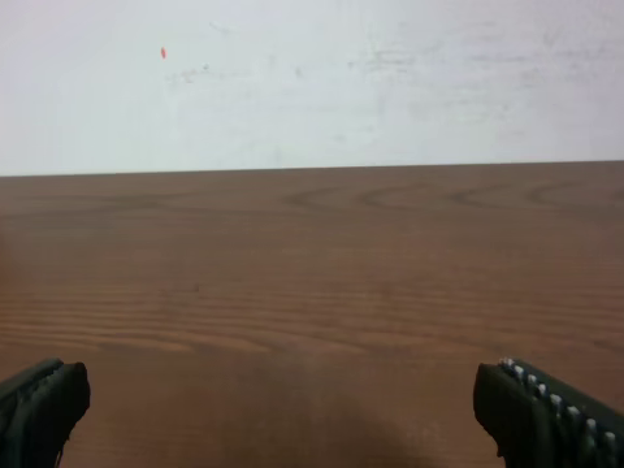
Query: Find which of pixel column 221, row 404 and pixel column 480, row 39 lies farther from the camera.
[A] pixel column 480, row 39
[B] pixel column 221, row 404
Result: [A] pixel column 480, row 39
Query: how about pixel column 13, row 43, is it farther than 300 mm from the camera
[A] Yes
[B] No
Result: [A] Yes
Query: How far does pixel column 38, row 433 sit from pixel column 480, row 39?
[A] 357 mm
[B] 1625 mm
[C] 591 mm
[D] 980 mm
Result: [C] 591 mm
Query: Who's closer to the camera, pixel column 280, row 215 or pixel column 618, row 319?
[A] pixel column 618, row 319
[B] pixel column 280, row 215
Result: [A] pixel column 618, row 319
